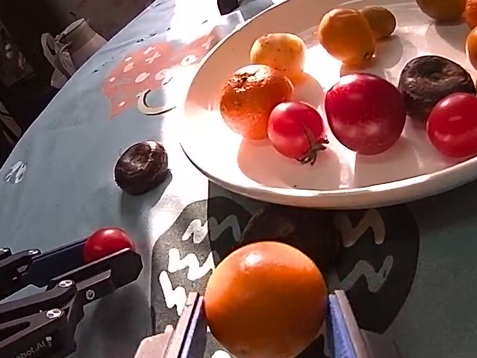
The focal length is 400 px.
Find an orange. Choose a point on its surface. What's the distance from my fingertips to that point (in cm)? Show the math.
Where the fingertips would meet: at (273, 312), depth ≈ 12.9 cm
Orange: at (265, 295), depth ≈ 11.0 cm
Forward = object depth - fingertip depth = 11.0 - 12.9 = -1.9 cm
Right of the fingertips ≈ -0.2 cm
Down from the fingertips ≈ -1.1 cm
Straight-line distance = √(forward² + right² + down²) = √((-1.9)² + (-0.2)² + (-1.1)²) = 2.2 cm
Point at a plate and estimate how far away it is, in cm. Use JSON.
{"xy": [344, 179], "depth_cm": 19.2}
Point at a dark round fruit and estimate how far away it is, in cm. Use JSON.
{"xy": [430, 79], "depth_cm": 18.3}
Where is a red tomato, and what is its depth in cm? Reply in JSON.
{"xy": [459, 123], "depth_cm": 15.6}
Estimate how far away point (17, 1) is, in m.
1.210
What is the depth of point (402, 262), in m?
0.162
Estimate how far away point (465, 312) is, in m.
0.136
